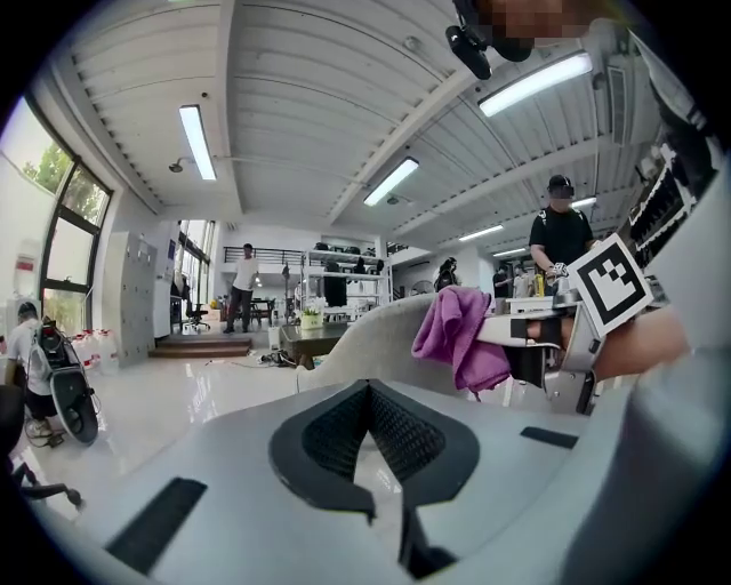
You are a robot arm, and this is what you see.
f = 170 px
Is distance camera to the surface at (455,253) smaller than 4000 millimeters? no
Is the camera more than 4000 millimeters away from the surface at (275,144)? no
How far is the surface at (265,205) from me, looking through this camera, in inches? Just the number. 125.2
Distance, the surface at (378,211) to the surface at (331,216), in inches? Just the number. 43.8
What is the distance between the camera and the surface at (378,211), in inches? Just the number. 153.5
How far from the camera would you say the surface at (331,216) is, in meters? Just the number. 3.743
